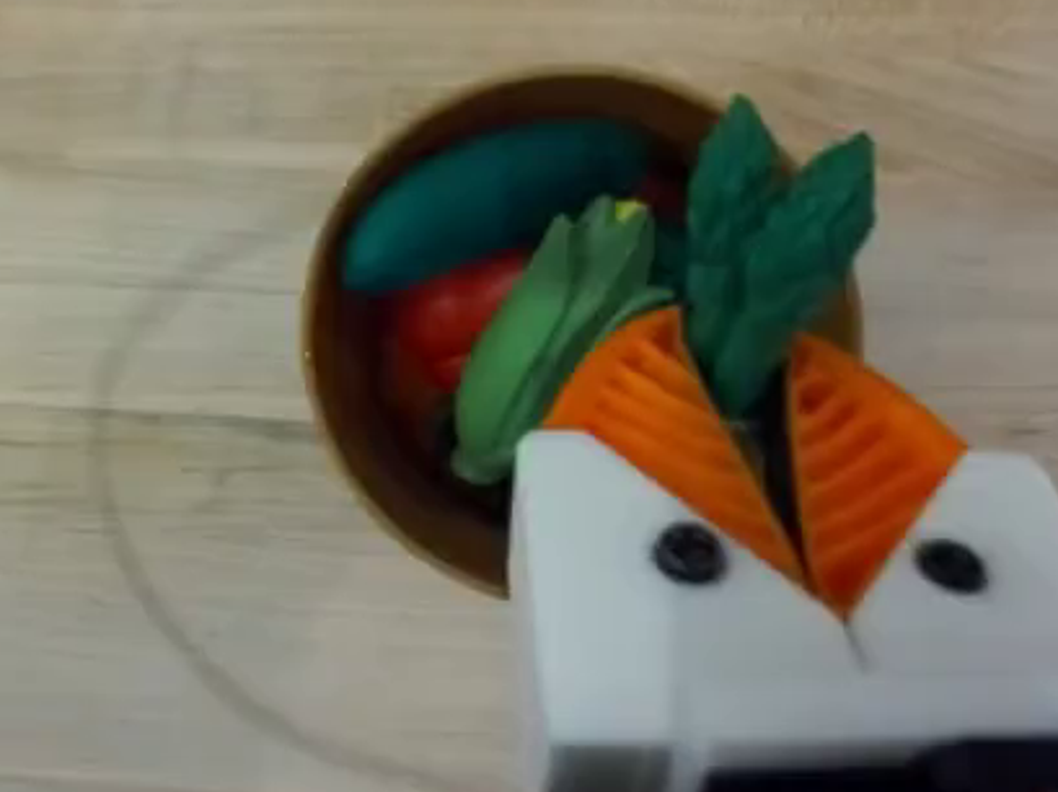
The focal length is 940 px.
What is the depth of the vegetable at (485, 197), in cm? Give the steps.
True size ≈ 9.2 cm
Endpoints: (346, 244), (646, 144)
Size in pixels = √((646 − 346)² + (244 − 144)²) = 316 px
Distance = focal length × true size / size in pixels = 940 × 9.2 / 316 = 27.4 cm
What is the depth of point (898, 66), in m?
0.356
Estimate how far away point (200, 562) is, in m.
0.352
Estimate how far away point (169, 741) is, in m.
0.343
